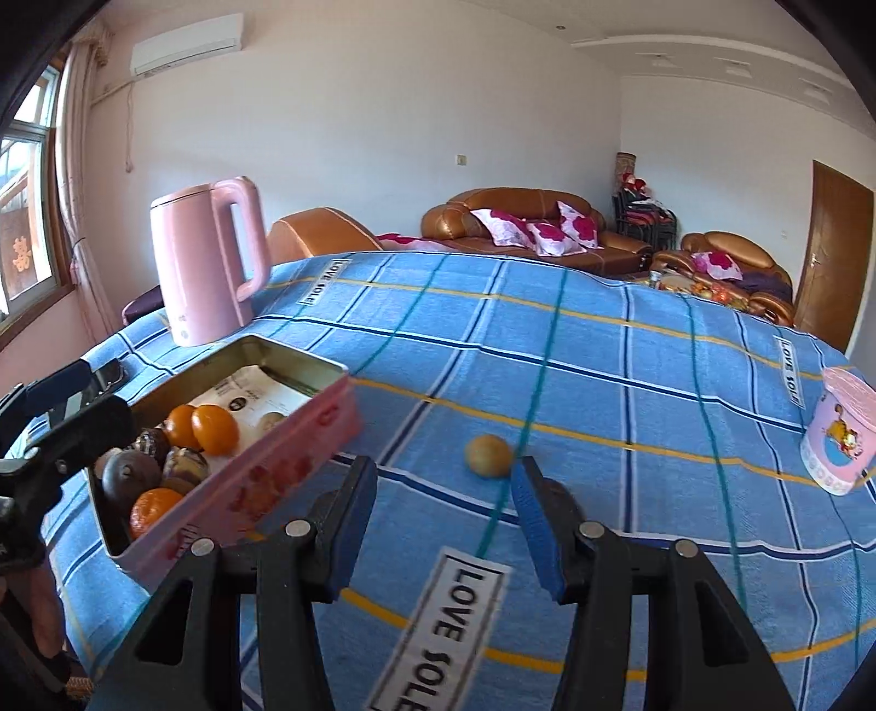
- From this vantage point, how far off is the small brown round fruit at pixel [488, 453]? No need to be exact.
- Roughly 19 cm.
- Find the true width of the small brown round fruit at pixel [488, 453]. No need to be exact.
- I'd estimate 3 cm.
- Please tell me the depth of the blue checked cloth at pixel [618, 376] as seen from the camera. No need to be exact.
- 27 cm from the camera.
